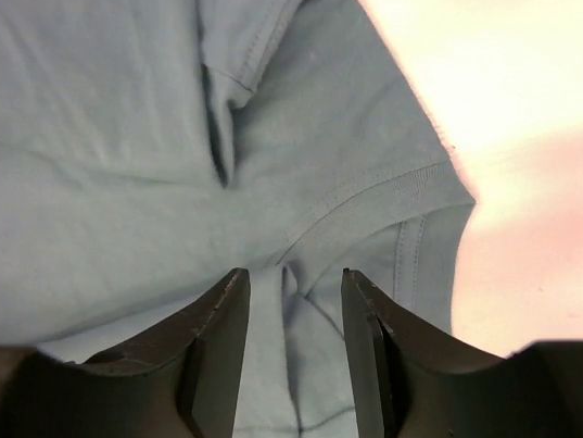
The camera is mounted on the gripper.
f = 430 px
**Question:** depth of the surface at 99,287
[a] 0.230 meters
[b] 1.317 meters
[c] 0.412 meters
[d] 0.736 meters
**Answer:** [a] 0.230 meters

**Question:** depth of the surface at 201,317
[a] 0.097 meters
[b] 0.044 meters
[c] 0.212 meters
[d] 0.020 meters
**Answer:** [a] 0.097 meters

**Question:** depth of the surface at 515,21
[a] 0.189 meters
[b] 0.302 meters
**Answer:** [a] 0.189 meters

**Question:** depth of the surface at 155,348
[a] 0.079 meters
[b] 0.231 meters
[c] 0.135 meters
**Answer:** [a] 0.079 meters

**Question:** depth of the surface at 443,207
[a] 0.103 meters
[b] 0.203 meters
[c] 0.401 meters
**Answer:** [b] 0.203 meters

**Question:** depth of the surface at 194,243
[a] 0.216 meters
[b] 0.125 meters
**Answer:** [a] 0.216 meters

